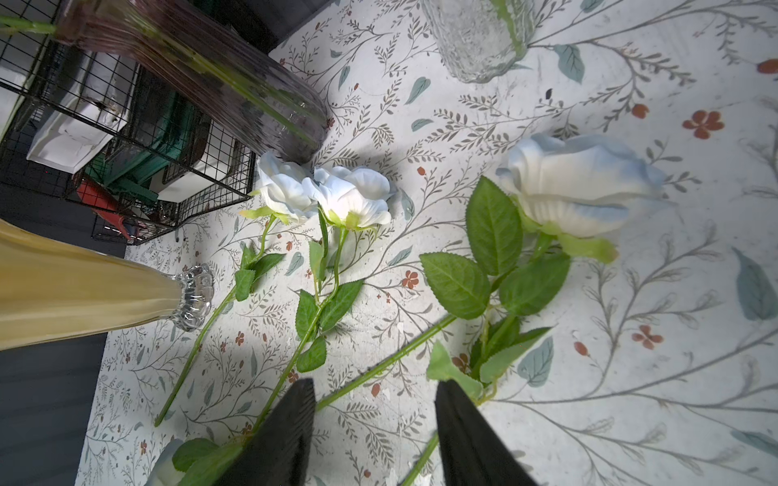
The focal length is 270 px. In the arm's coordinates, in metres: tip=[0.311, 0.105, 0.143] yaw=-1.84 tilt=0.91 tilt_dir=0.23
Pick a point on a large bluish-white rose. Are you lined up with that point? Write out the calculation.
Large bluish-white rose: at (352, 195)
Spot straight below the gripper: (469, 360)
Error right in the image ≈ -0.074 m
Error up in the image ≈ 0.121 m
Image right, in the arm's axes = (cos(yaw), sin(yaw)) = (cos(-1.84), sin(-1.84)) = (-0.266, -0.964)
Image up, in the arm's axes = (-sin(yaw), cos(yaw)) = (0.964, -0.266)
Move = error right * image right + error up * image up = -0.074 * (-0.266, -0.964) + 0.121 * (0.964, -0.266) = (0.136, 0.039) m
New position = tip + move = (0.311, 0.105) + (0.136, 0.039) = (0.447, 0.144) m
Length of the move = sqrt(0.136^2 + 0.039^2) = 0.141 m
Lined up (within 0.02 m)? 0.141 >= 0.02, so no
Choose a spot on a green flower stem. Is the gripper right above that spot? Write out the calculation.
Green flower stem: at (385, 365)
Spot straight below the gripper: (469, 360)
Error right in the image ≈ -0.071 m
Error up in the image ≈ -0.008 m
Image right, in the arm's axes = (cos(yaw), sin(yaw)) = (cos(-1.84), sin(-1.84)) = (-0.266, -0.964)
Image up, in the arm's axes = (-sin(yaw), cos(yaw)) = (0.964, -0.266)
Move = error right * image right + error up * image up = -0.071 * (-0.266, -0.964) + (-0.008) * (0.964, -0.266) = (0.011, 0.071) m
New position = tip + move = (0.311, 0.105) + (0.011, 0.071) = (0.322, 0.176) m
Length of the move = sqrt(0.011^2 + 0.071^2) = 0.072 m
Lined up (within 0.02 m)? 0.072 >= 0.02, so no
